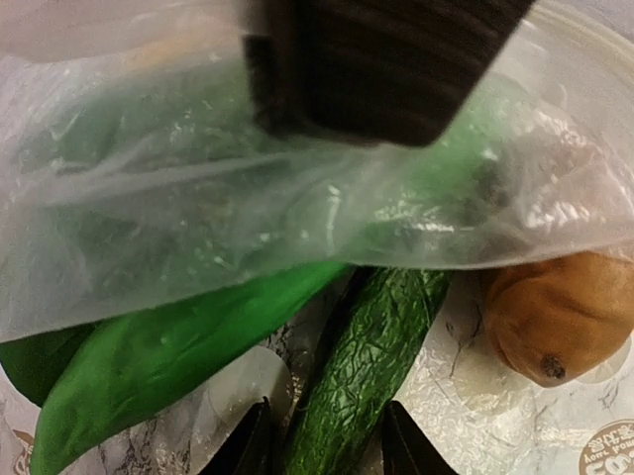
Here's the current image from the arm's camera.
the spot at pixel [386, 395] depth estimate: 87 mm
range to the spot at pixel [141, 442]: 92 mm
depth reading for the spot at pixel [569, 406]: 89 mm
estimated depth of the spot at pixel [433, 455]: 61 mm
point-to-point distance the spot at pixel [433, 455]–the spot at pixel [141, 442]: 97 mm
